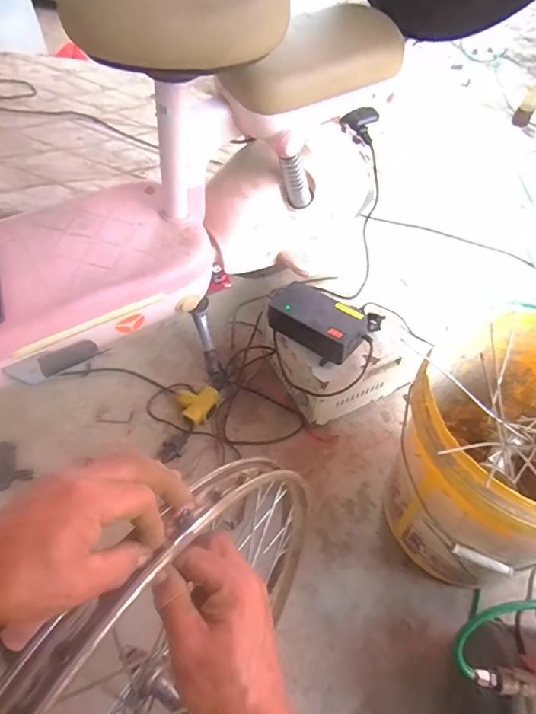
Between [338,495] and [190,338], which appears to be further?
[190,338]

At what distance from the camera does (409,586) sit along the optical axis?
2.649ft

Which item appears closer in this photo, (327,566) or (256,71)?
(256,71)

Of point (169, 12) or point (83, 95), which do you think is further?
point (83, 95)

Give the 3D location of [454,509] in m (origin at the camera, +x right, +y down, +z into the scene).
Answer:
(0.245, 0.201, 0.617)

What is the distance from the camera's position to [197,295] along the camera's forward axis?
3.025ft

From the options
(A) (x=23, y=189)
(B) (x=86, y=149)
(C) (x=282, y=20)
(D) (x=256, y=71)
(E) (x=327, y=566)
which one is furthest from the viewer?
(B) (x=86, y=149)

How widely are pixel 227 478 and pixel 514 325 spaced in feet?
1.638

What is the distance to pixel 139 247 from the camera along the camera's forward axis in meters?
0.869

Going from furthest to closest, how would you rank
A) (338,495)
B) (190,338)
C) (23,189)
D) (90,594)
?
(23,189) → (190,338) → (338,495) → (90,594)

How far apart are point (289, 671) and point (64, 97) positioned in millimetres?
1867

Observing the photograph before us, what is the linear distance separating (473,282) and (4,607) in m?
1.209

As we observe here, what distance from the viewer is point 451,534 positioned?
64.5 cm

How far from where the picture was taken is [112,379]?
40.93 inches

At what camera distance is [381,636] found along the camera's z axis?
2.427 ft

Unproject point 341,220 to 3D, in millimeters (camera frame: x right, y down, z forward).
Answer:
(164, -306, 1049)

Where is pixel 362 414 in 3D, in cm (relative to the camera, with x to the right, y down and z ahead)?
(20.0, 12.2, 99.8)

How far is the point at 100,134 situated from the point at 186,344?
937mm

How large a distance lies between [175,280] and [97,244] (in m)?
0.153

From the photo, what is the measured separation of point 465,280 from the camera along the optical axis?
1193 millimetres

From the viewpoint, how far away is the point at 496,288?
1232 millimetres

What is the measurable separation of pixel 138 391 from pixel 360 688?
2.226 ft

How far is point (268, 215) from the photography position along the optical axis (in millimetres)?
944
